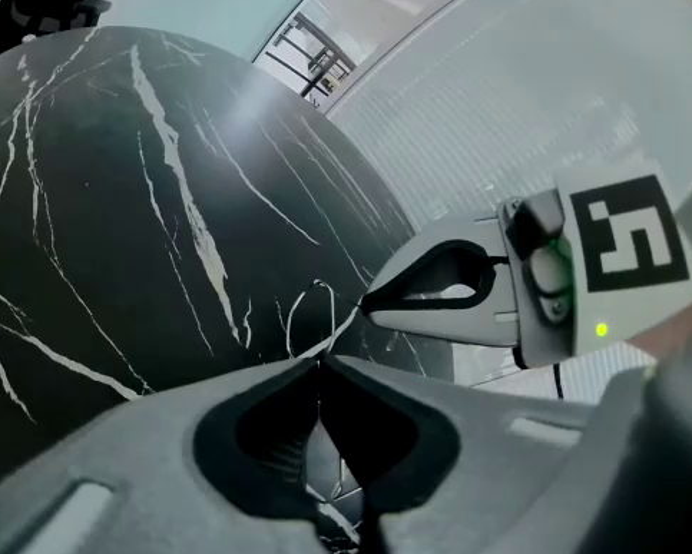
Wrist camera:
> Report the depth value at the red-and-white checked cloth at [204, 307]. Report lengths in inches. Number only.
Not found
> Find the black marble table. Give the pixel, then the depth in inches.
[241, 122], 8.2 inches
> Find the depth of pixel [484, 354]. Report lengths in inches. Number only.
23.9
